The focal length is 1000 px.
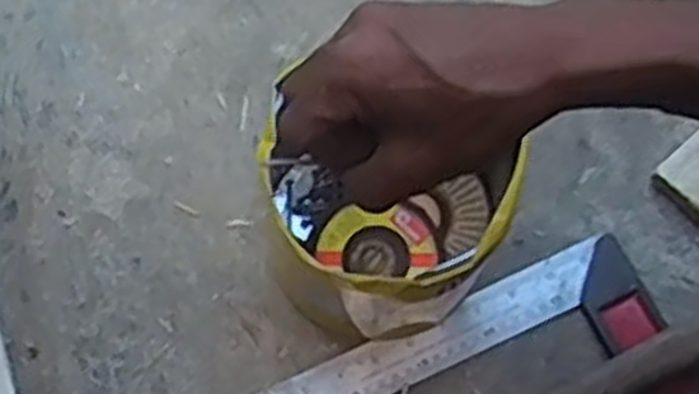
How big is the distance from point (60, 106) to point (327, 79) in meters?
0.352

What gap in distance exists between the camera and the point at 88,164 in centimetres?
69.5

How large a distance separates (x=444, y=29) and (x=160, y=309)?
337mm

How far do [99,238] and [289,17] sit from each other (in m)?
0.212

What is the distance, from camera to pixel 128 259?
677 mm

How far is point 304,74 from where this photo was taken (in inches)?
17.11

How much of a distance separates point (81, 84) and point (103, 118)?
0.033 m

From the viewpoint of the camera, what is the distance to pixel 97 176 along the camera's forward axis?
27.28 inches

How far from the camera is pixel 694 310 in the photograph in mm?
670

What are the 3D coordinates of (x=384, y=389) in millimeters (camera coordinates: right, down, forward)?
(22, 125, 653)

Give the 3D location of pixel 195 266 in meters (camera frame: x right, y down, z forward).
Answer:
(-0.106, 0.047, 0.675)

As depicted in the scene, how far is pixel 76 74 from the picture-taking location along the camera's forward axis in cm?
71.7

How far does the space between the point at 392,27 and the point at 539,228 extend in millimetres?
314

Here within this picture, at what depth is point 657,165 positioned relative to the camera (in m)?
0.689

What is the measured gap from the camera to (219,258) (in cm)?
67.7

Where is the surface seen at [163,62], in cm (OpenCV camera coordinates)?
(-13.7, -9.8, 72.0)

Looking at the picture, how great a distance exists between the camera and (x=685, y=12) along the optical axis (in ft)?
1.294
